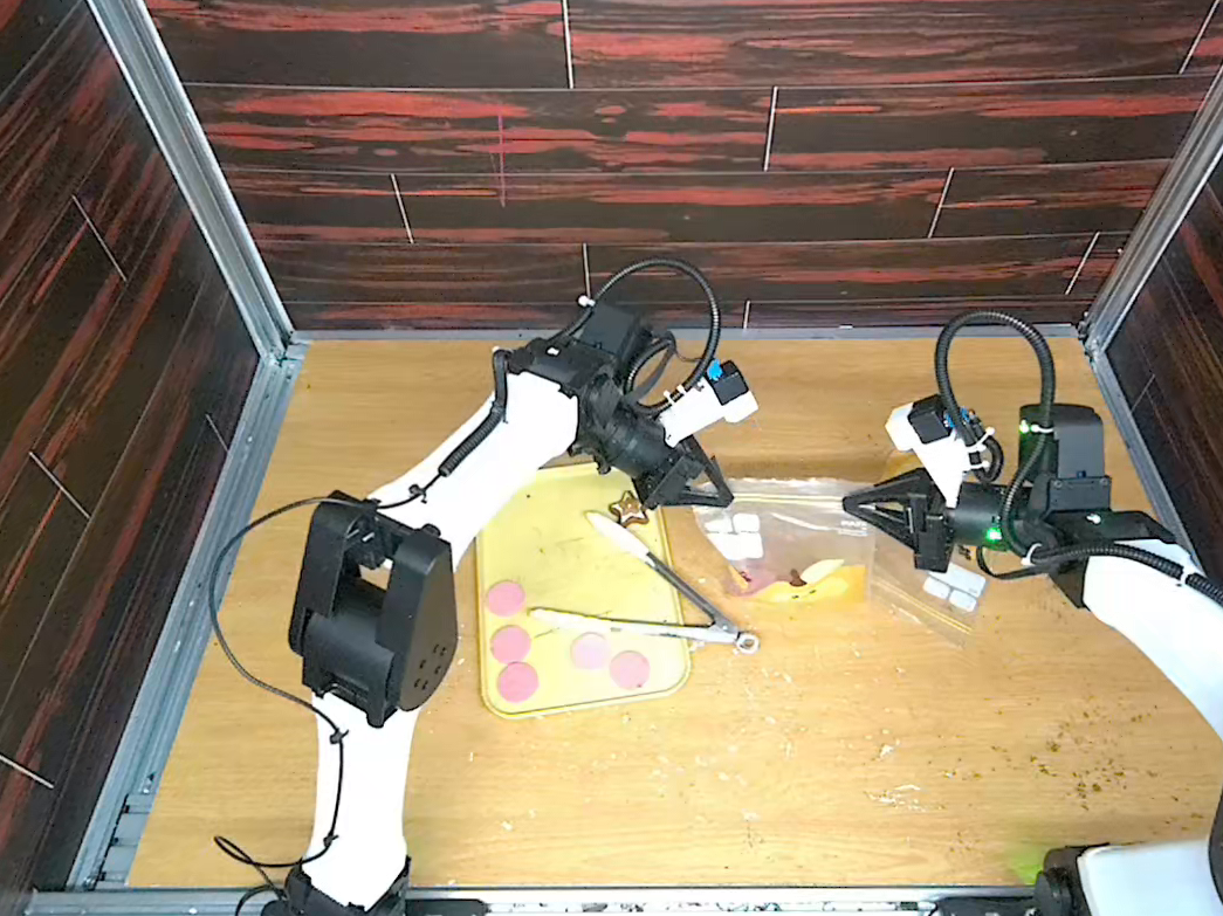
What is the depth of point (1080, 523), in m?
0.65
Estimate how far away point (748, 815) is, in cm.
82.8
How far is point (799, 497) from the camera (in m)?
0.83
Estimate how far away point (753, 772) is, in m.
0.85
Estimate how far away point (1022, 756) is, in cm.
86.1
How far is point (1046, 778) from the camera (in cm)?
84.7
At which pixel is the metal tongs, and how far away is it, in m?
(712, 628), 0.912 m
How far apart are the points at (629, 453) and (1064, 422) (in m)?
0.36
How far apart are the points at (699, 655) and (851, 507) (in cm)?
24.1
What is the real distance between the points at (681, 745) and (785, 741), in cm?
10.6
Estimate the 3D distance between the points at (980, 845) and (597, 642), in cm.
41.8
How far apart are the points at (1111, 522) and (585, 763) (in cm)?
53.4
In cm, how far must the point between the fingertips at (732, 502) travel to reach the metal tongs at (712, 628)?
15.5
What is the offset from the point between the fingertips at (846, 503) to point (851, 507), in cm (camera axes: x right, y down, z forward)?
0.3, 0.3, -0.5
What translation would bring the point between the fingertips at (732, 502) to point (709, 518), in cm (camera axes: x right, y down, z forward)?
-2.2, 1.7, 0.3
